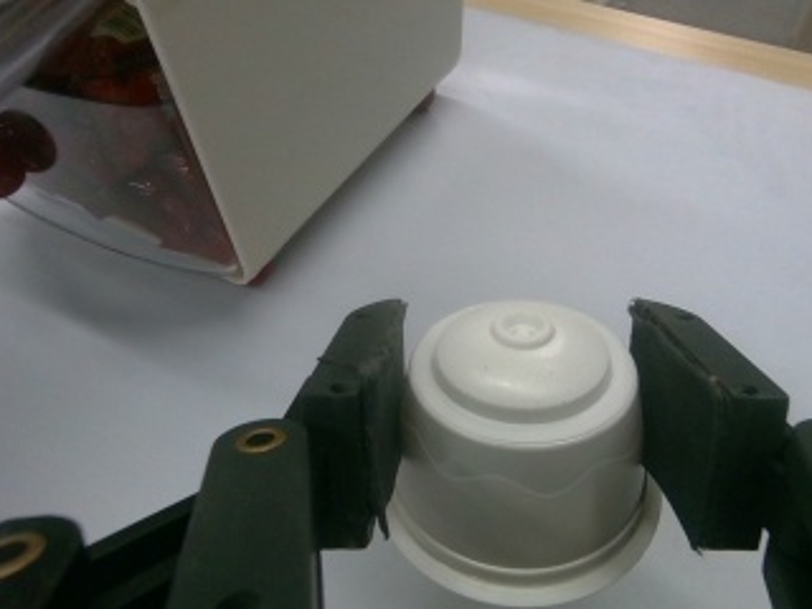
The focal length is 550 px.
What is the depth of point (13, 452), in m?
0.156
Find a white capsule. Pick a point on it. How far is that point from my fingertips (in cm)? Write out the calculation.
Where the fingertips would meet: at (509, 336), depth ≈ 11.2 cm
White capsule: at (521, 440), depth ≈ 7.8 cm
Forward = object depth - fingertip depth = 7.8 - 11.2 = -3.4 cm
Right of the fingertips ≈ -0.1 cm
Down from the fingertips ≈ 1.3 cm
Straight-line distance = √(forward² + right² + down²) = √((-3.4)² + (-0.1)² + 1.3²) = 3.6 cm
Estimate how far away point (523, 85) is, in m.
0.286
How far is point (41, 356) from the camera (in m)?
0.175
